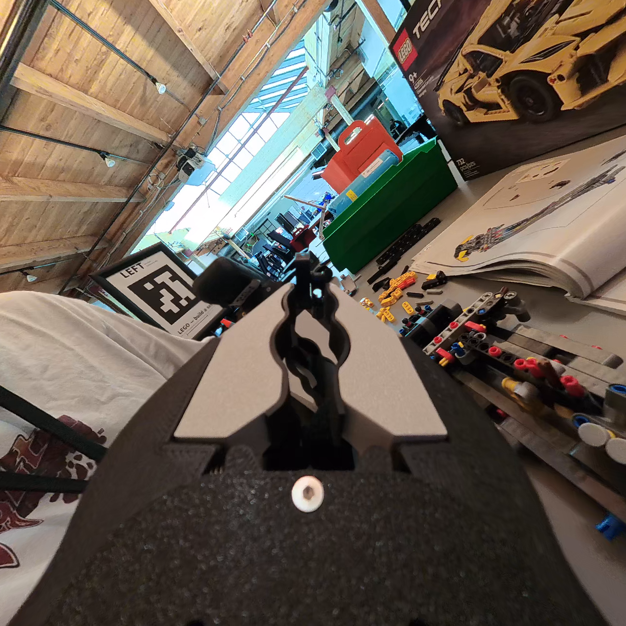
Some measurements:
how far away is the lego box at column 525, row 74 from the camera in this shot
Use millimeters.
311 mm, roughly.

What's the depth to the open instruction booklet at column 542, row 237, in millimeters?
I'd say 192 mm.

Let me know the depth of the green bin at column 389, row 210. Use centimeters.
I'd estimate 52.5 cm.

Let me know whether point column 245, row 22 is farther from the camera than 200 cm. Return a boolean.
True

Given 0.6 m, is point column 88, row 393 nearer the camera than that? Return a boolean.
True

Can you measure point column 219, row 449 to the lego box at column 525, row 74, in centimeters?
My estimate is 48.6 cm.

